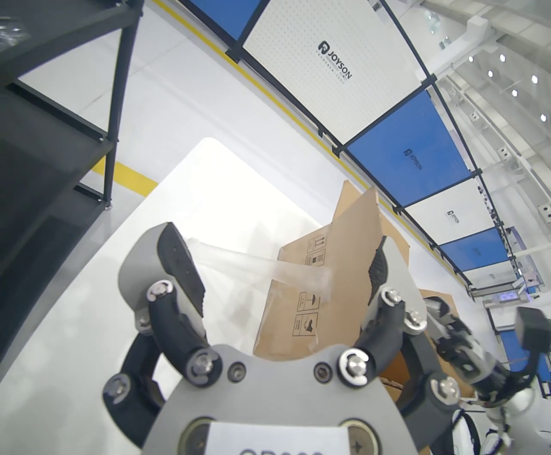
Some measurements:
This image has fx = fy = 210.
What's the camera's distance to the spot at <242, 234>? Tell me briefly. The z-distance from the camera to the spot at <242, 234> is 455 mm.
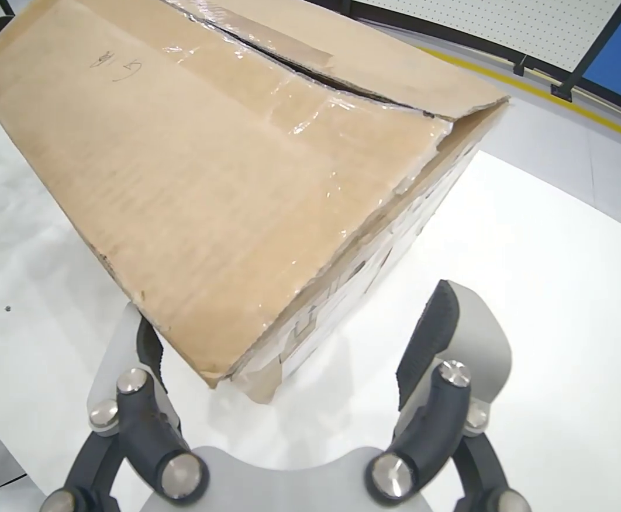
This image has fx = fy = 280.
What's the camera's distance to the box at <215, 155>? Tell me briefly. The z-distance from the camera to the box at <215, 155> is 127 mm.
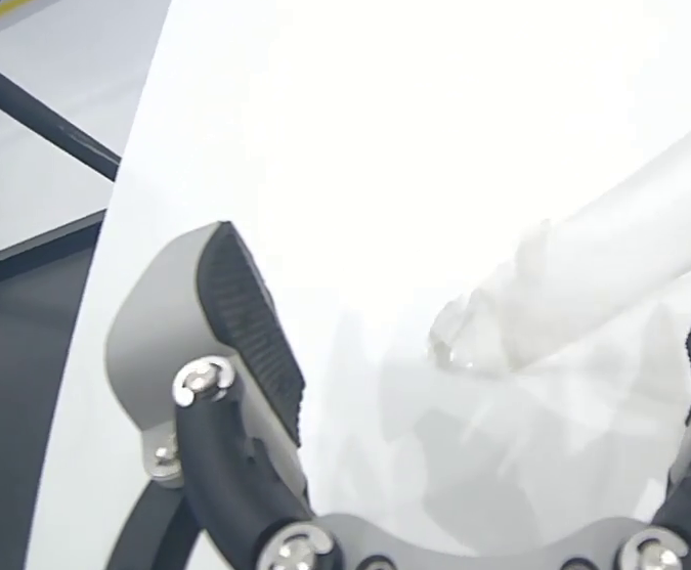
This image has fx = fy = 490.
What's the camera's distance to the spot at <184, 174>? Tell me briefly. The z-distance from the camera to the spot at <184, 174> is 272 mm.
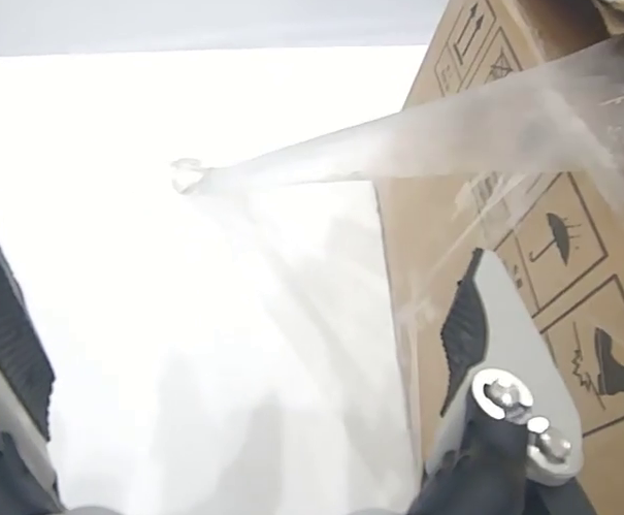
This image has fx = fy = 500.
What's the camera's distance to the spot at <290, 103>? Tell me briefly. The z-distance from the camera to the spot at <290, 103> is 384 mm.
